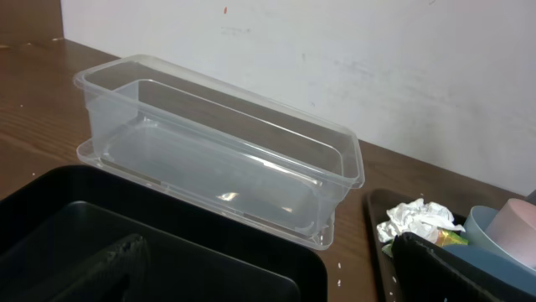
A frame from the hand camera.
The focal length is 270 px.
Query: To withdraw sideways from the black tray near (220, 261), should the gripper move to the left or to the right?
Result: Right.
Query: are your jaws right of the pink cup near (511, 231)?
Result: No.
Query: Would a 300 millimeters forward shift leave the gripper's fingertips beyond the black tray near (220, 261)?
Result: Yes.
